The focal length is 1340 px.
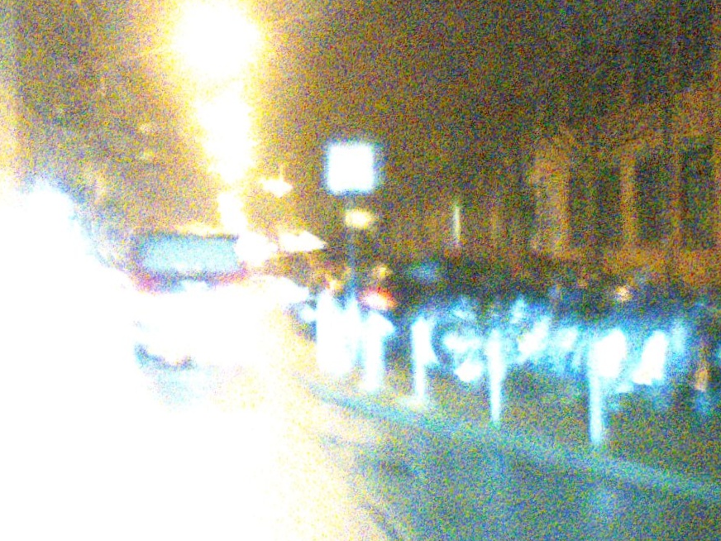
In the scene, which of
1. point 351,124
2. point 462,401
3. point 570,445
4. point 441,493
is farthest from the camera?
point 351,124

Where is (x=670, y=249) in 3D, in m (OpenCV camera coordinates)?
(7.69, -0.51, 34.18)

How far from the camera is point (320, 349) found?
18.5 metres

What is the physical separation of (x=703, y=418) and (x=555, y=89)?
16.1 meters

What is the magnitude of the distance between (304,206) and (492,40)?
36.2 ft

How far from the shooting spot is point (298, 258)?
61.0ft

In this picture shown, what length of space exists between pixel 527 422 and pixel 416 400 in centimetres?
188

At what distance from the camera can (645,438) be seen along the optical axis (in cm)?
1097

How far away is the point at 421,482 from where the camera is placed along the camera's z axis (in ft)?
31.3

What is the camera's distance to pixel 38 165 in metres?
57.5

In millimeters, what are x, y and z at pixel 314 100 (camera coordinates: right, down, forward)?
(-637, -2255, 18578)

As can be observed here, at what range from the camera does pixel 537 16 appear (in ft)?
89.6

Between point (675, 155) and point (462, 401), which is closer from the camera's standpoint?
point (462, 401)

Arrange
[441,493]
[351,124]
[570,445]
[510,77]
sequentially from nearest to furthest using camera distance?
[441,493] < [570,445] < [351,124] < [510,77]

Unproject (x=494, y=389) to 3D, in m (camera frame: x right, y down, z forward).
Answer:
(1.46, 1.24, 14.94)

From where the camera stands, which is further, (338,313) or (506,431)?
(338,313)

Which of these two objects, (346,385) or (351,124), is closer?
(346,385)

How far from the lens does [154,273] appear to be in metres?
19.8

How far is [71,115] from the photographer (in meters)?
70.3

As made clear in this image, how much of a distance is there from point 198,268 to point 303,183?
224cm

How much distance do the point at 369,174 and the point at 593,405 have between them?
624 cm

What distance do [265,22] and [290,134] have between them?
1504 mm

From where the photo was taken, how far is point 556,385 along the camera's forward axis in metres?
15.0
